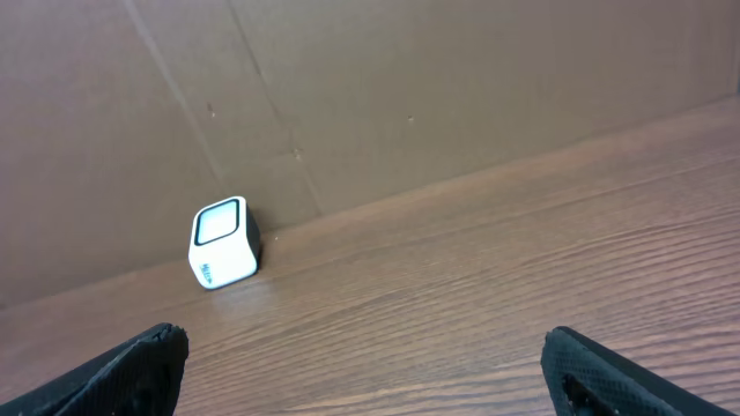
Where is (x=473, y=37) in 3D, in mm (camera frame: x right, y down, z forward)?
(152, -240, 531)

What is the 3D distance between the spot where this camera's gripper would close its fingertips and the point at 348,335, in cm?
29.4

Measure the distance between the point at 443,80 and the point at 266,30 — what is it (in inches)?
10.55

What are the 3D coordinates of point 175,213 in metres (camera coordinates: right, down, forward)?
(-0.351, 0.012, 0.685)

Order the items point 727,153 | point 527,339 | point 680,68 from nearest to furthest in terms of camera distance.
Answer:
point 527,339 → point 727,153 → point 680,68

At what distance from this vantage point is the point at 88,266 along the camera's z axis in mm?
754

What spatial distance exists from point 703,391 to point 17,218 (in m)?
1.006

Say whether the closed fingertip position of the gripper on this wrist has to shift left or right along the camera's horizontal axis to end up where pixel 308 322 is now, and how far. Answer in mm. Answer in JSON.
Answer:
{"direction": "left", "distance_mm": 64}

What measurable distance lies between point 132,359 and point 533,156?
24.24 inches

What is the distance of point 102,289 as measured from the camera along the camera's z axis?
70.1 centimetres

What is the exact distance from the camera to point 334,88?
570mm

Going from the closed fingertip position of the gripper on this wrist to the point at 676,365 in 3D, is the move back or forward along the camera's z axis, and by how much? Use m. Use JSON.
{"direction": "forward", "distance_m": 0.151}

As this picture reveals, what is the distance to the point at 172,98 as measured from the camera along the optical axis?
0.591 m

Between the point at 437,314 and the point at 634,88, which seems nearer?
the point at 437,314

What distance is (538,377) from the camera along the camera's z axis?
0.269 m

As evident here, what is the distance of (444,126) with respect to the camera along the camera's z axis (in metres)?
0.587

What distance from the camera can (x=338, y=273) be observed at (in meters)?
0.482

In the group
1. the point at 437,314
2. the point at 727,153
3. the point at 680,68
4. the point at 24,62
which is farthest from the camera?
the point at 24,62

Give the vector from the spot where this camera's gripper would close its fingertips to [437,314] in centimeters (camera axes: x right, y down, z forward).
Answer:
(6.8, 6.9, 26.4)

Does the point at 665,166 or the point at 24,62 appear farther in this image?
the point at 24,62

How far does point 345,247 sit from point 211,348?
0.210 meters

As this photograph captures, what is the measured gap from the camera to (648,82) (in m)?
0.544

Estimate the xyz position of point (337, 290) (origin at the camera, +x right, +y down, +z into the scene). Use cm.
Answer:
(-3.5, 10.1, 44.9)

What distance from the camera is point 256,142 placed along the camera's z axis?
0.616m

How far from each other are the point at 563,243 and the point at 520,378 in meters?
0.172

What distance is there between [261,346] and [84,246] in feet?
1.824

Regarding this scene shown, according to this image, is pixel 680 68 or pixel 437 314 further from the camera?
pixel 680 68
